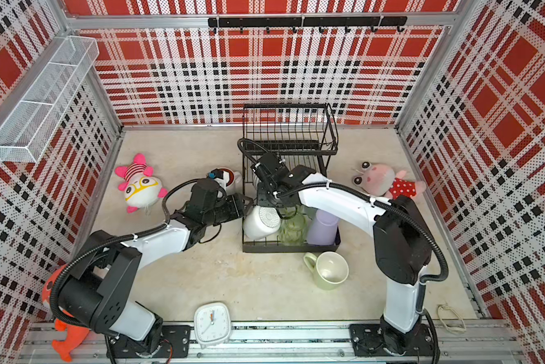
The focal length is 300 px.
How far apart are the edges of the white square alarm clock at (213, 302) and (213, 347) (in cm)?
9.9
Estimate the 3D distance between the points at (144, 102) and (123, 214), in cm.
45.8
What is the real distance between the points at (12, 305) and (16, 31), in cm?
66.6
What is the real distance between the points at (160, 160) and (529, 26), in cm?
112.2
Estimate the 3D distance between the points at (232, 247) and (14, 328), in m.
0.570
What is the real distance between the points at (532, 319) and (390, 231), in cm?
56.6
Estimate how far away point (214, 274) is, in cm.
86.5
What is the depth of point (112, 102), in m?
1.177
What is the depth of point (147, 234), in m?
0.541
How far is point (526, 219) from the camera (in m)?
0.721
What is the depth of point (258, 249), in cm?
90.2
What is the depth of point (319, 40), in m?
0.990
